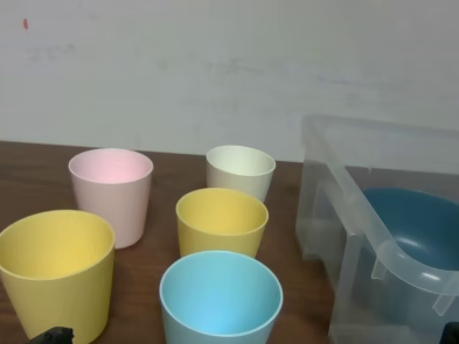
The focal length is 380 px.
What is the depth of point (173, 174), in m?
0.54
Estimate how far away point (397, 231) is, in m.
0.42
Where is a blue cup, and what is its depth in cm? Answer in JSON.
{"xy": [221, 290], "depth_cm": 27.6}
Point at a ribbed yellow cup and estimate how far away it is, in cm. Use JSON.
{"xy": [53, 250], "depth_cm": 29.2}
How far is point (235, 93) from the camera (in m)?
0.56
